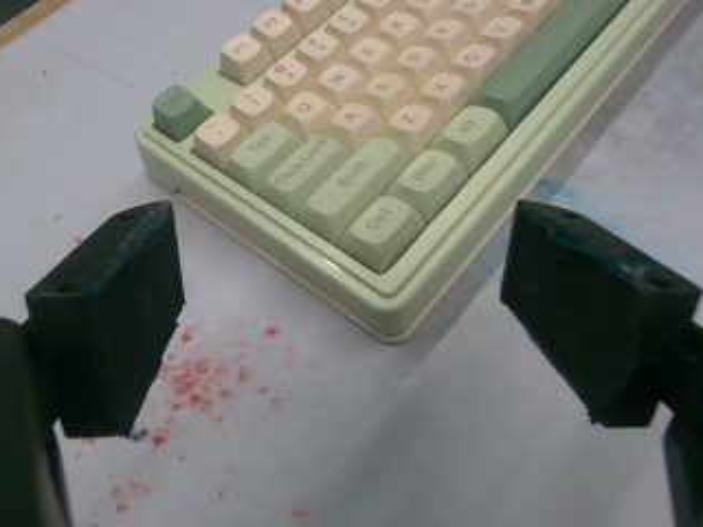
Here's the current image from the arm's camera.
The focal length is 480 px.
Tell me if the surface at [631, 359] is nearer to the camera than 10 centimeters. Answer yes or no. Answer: yes
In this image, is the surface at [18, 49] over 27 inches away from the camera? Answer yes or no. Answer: no
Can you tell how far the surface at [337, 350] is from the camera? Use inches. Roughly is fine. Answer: 6 inches
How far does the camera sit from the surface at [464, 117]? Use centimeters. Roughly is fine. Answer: 16 centimeters
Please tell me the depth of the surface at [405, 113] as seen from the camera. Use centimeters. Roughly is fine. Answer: 17 centimeters
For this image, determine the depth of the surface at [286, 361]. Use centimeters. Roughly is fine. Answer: 16 centimeters
